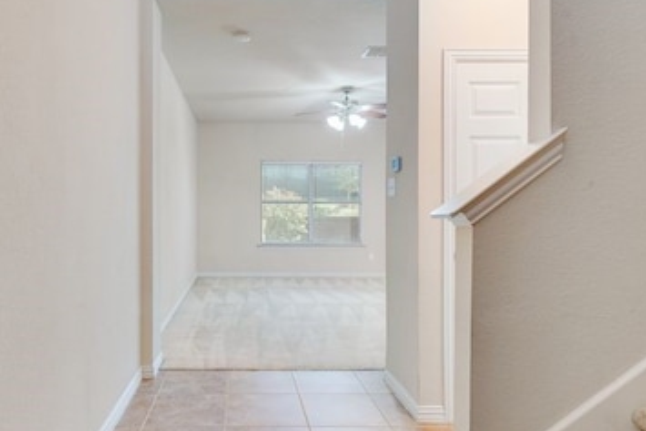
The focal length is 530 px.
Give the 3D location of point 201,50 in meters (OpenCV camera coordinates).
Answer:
(-1.07, -1.43, 4.51)

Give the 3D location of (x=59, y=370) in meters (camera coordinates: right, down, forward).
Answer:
(-0.91, 0.53, 1.73)

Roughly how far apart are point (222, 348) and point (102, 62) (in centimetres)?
252

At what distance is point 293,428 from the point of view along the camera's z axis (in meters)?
2.63

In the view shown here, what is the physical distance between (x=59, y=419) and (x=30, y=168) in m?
0.89

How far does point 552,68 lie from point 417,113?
115 cm

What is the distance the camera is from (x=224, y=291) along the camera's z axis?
6949mm

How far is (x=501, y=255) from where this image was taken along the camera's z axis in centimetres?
168

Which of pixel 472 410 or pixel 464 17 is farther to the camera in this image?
pixel 464 17

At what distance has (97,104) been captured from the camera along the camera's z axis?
7.22 ft

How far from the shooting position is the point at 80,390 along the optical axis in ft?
6.47

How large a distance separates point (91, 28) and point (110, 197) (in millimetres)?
775

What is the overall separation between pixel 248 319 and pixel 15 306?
3972 mm

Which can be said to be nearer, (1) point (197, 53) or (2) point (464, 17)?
(2) point (464, 17)

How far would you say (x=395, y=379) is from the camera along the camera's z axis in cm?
322

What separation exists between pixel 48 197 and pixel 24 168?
0.21 metres

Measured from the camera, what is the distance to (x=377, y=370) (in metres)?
3.68

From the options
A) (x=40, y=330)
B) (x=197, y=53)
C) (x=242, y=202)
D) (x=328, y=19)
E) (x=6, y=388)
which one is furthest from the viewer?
(x=242, y=202)

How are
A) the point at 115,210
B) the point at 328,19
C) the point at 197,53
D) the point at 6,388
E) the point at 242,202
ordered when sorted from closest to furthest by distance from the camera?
the point at 6,388 < the point at 115,210 < the point at 328,19 < the point at 197,53 < the point at 242,202

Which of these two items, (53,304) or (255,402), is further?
(255,402)

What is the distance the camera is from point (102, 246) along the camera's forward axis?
2313 mm

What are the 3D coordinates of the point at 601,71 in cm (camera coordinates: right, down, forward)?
(81, -43, 172)

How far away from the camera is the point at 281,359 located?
12.7 ft
